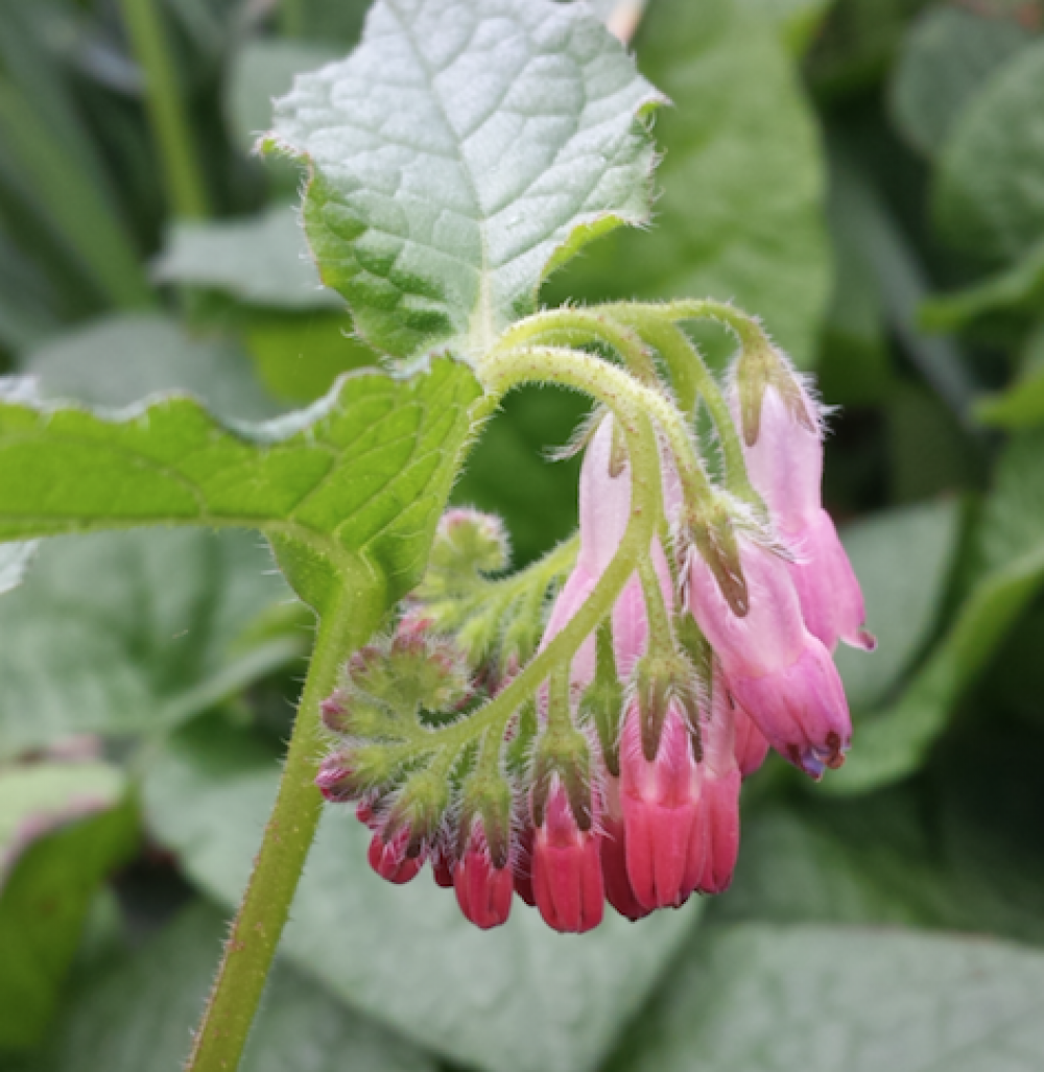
Operator: What's the spatial distance between the pink tubular flower near 807,516 and the curled flower stem near 633,538?
Robot: 1.2 cm.
Operator: distance from camera to the curled flower stem near 633,538?
Robot: 11.5 cm.
Operator: Report the depth value at the pink flower bunch.
Robot: 11.4 cm.
